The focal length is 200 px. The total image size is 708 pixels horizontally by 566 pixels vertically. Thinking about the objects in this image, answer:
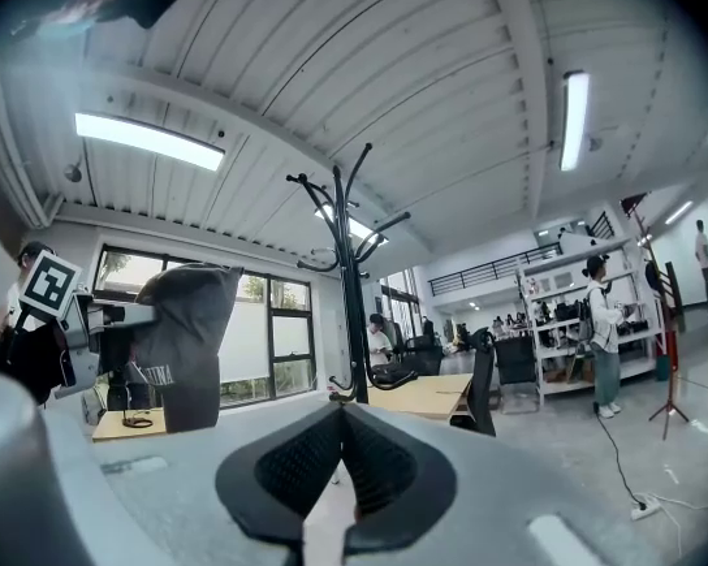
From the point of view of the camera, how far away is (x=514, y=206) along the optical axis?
8.522 ft

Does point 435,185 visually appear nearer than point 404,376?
No

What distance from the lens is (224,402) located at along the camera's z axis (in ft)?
7.197

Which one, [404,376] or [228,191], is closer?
[404,376]

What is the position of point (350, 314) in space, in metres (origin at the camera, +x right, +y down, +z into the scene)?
(-0.008, 0.076, 0.472)

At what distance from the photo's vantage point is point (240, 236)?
2.650 meters

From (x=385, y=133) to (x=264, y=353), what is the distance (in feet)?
10.967

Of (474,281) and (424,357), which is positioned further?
(474,281)

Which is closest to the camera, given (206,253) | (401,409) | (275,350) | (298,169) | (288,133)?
(401,409)

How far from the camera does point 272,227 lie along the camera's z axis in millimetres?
2622

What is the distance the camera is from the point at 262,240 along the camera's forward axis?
2.864 m

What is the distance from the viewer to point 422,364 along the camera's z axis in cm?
204.9

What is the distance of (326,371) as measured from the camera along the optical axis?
3292 mm

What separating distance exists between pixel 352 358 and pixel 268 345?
3054mm

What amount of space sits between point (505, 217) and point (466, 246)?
0.856 m

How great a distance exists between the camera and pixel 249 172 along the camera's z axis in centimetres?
170.8

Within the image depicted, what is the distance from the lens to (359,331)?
46.1 cm

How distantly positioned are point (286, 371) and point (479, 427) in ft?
10.058

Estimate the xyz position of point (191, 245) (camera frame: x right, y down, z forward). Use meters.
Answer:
(-2.224, -0.579, 2.244)

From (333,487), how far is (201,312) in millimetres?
1834

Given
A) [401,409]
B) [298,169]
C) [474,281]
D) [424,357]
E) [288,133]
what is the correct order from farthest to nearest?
[474,281]
[424,357]
[298,169]
[288,133]
[401,409]

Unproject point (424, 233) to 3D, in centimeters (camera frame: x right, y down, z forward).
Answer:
(121.9, -86.5, 328.7)

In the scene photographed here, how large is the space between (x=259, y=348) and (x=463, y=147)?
12.502 feet
